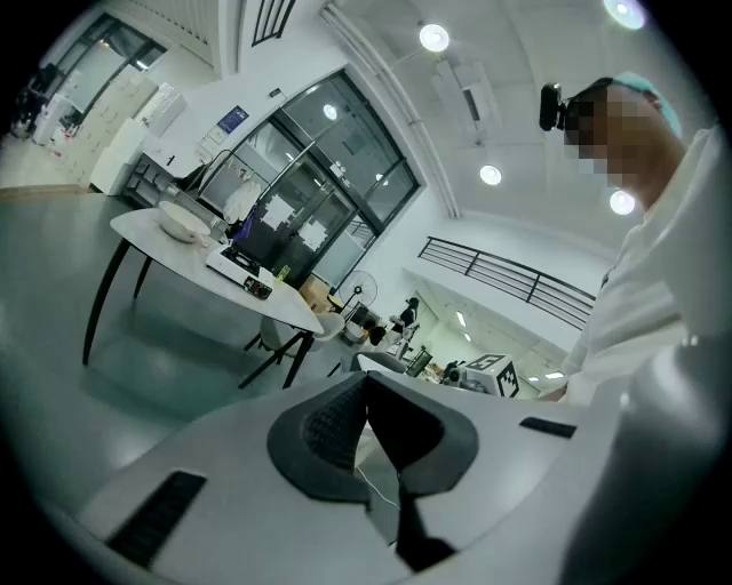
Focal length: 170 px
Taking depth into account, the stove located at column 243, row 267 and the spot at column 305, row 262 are 10.0 feet apart.
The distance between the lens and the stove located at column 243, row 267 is 2.3 feet.
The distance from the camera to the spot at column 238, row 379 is 3.3 feet.
